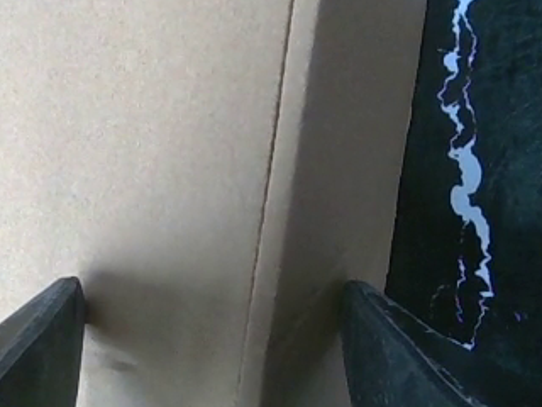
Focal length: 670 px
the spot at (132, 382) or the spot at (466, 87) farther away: The spot at (466, 87)
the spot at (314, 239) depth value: 13 centimetres
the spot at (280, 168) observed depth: 12 centimetres
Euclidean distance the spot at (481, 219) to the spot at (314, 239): 5 centimetres
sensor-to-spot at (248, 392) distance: 12 centimetres
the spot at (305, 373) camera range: 14 centimetres
